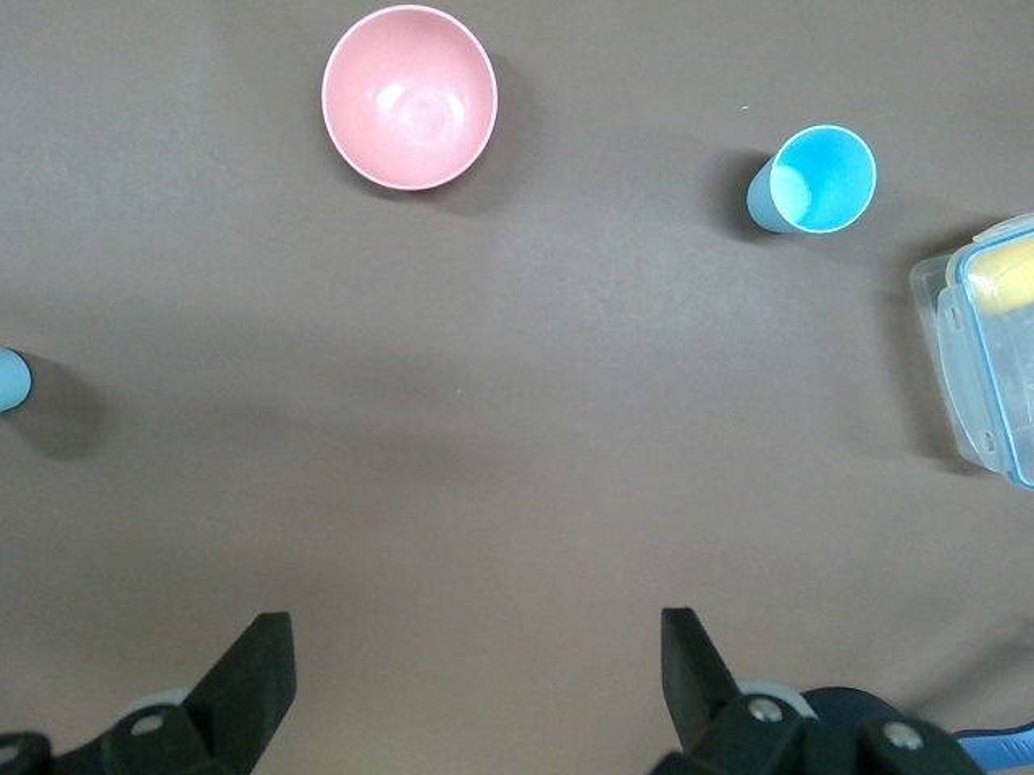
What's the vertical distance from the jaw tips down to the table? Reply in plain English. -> The tool tip's height over the table is 39.2 cm.
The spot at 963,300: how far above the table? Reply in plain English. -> Measured up from the table, the spot at 963,300 is at 7.0 cm.
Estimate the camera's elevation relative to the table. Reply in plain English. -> The camera is 54.6 cm above the table.
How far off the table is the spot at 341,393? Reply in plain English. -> Relative to the table, the height of the spot at 341,393 is 0.0 cm.
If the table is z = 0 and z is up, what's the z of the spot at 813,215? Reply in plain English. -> The spot at 813,215 is 1.8 cm above the table.
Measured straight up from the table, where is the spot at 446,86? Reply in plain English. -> Measured up from the table, the spot at 446,86 is at 1.8 cm.
